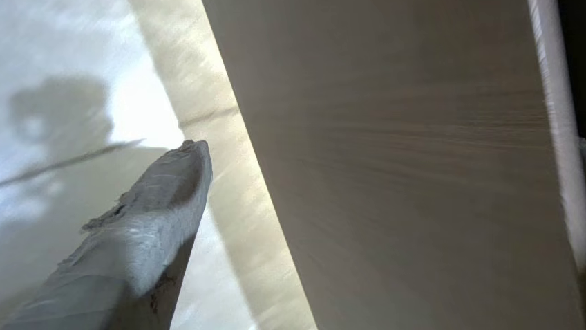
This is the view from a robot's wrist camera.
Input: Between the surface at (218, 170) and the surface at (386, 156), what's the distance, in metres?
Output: That's roughly 0.369 m.
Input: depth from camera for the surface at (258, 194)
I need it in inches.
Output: 20.4 in from the camera.
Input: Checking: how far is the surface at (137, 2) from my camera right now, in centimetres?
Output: Around 46.2 cm.
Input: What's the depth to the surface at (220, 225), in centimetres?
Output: Estimated at 50.6 cm.
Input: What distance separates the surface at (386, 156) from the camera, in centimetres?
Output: Around 15.3 cm.
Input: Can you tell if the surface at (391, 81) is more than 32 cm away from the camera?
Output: No
